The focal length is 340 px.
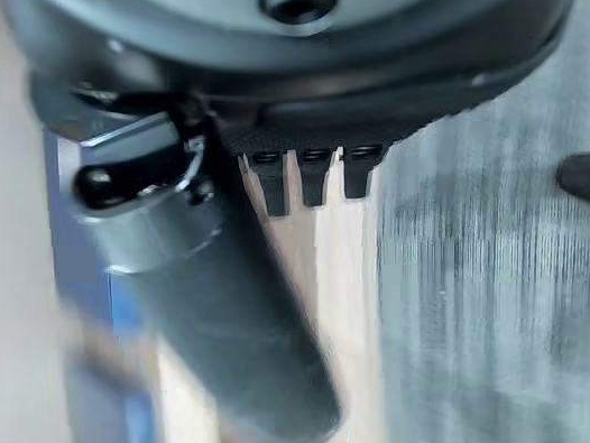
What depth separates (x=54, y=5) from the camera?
0.038 metres

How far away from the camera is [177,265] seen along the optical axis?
0.059 metres

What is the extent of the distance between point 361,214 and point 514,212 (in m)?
0.229

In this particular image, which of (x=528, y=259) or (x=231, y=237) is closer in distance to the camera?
(x=231, y=237)

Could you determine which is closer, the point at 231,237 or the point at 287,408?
the point at 231,237

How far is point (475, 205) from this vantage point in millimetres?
566

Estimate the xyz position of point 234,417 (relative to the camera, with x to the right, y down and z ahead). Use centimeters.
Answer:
(-1.5, 4.8, 7.9)

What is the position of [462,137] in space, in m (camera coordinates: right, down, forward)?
(0.271, -0.135, 0.574)

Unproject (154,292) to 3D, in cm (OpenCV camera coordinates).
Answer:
(-2.6, 1.3, 6.0)

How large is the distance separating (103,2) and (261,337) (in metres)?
0.063

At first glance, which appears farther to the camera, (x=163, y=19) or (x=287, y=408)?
(x=287, y=408)

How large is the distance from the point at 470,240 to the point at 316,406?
0.559 metres

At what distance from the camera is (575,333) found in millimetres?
492

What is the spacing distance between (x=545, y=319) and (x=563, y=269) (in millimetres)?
79

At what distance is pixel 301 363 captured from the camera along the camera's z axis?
3.29 inches

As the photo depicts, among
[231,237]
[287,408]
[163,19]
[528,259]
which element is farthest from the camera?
[528,259]

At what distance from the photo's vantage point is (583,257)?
1.582ft

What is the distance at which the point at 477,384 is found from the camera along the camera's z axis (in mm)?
581

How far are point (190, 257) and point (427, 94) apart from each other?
0.046 meters

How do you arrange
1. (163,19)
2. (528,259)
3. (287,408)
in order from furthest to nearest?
(528,259)
(287,408)
(163,19)

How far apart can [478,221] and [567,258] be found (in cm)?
12.3

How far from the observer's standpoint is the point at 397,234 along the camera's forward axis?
647 millimetres

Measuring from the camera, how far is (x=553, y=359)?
511 mm
